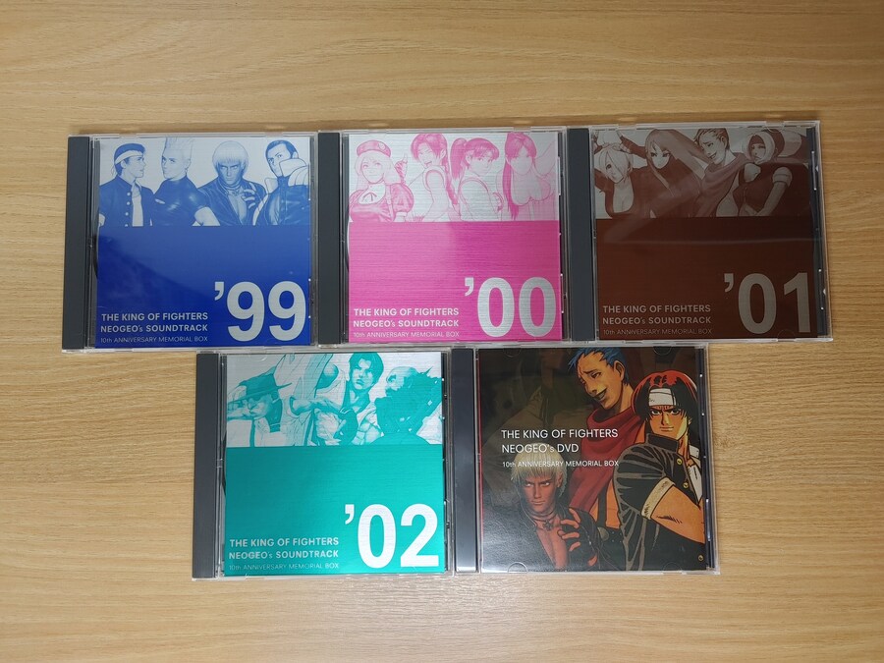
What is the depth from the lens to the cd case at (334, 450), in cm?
37.1
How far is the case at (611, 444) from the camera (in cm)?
36.9
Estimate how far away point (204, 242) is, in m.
0.38
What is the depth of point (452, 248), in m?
0.37
